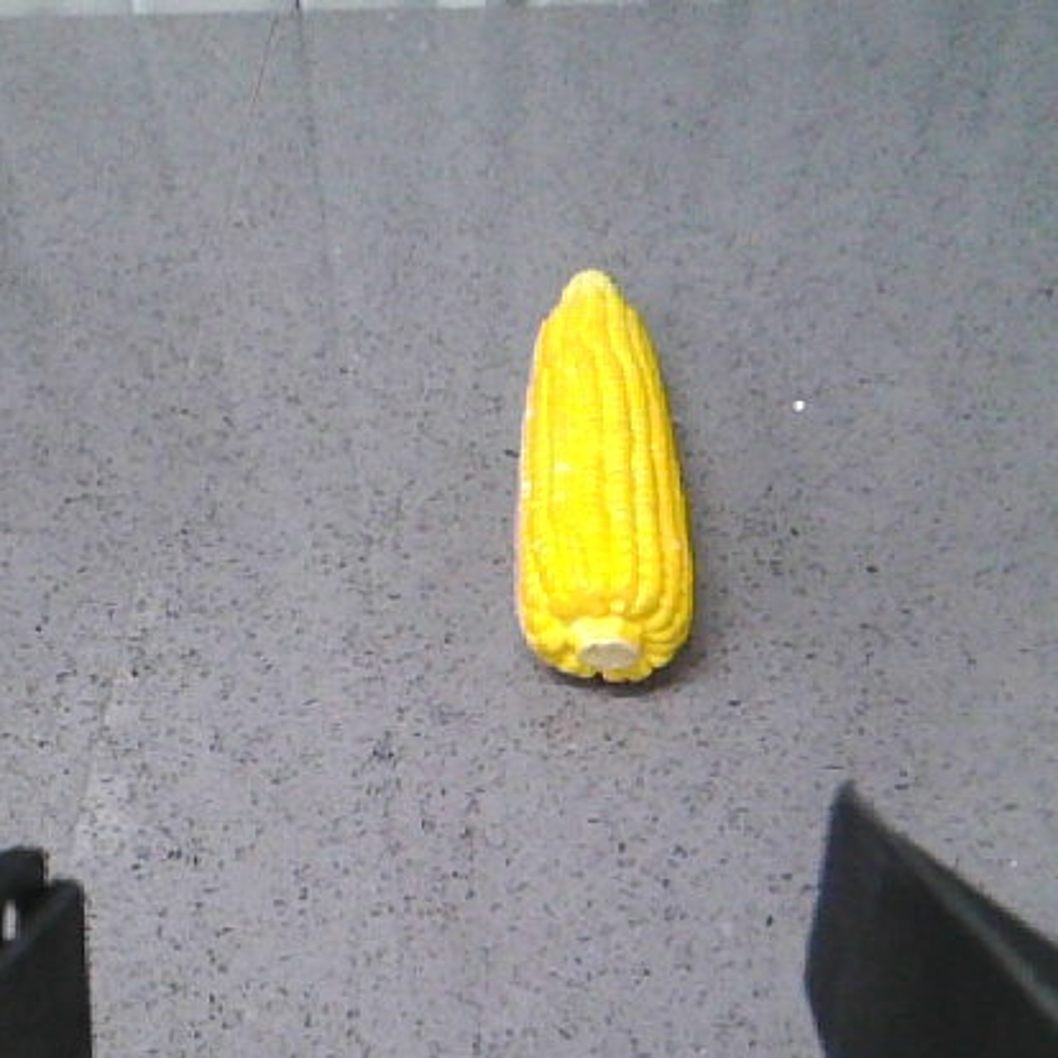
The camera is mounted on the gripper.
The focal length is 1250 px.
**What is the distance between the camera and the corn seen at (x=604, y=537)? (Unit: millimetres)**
I'd estimate 356 millimetres.

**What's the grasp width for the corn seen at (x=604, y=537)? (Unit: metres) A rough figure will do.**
The corn seen at (x=604, y=537): about 0.05 metres.

